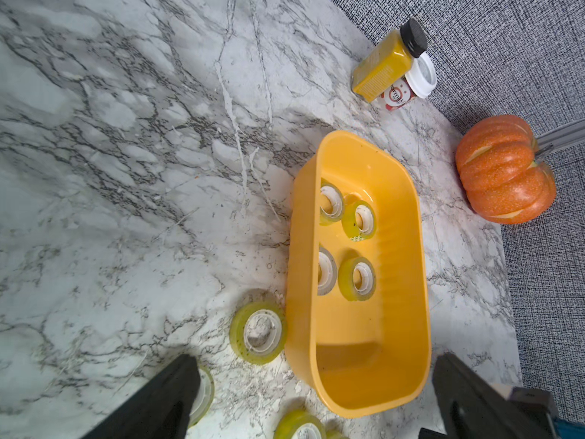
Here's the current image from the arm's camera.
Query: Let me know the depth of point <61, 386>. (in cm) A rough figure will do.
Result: About 16 cm.
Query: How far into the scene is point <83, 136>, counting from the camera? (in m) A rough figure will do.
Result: I'd estimate 0.19 m.
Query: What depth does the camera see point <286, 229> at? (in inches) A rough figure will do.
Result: 10 in.
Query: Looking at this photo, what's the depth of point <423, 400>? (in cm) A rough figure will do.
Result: 32 cm from the camera.
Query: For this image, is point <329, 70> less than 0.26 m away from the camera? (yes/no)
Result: no
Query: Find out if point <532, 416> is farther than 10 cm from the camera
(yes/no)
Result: yes
